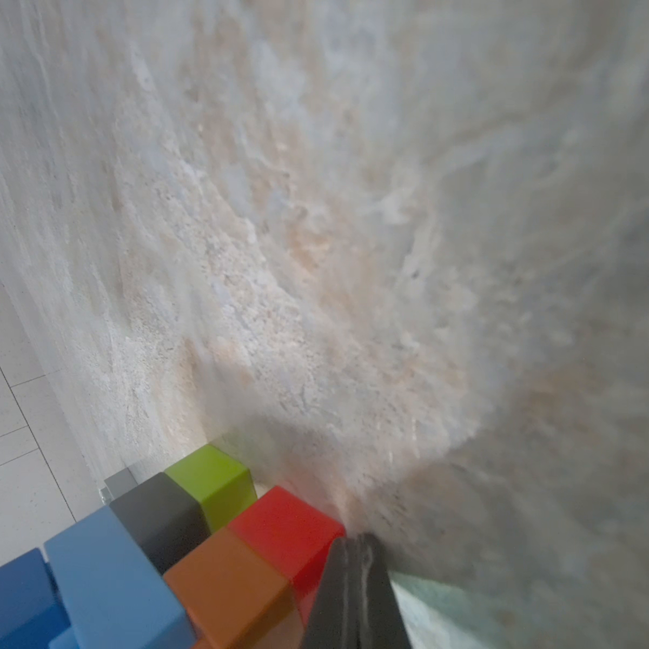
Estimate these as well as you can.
The orange brick at pixel <230, 584> right of the gripper? (yes/no)
No.
Lateral offset direction of the red brick at pixel <286, 525> relative to the TCP: left or right?
I'd say left.
